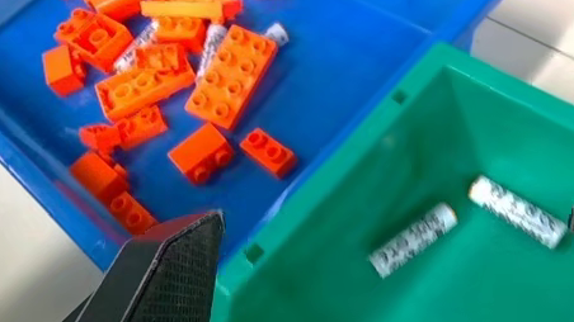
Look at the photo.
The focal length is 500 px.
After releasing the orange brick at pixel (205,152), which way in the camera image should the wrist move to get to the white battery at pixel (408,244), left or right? right
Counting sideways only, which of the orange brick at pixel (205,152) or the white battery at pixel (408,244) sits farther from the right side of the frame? the orange brick
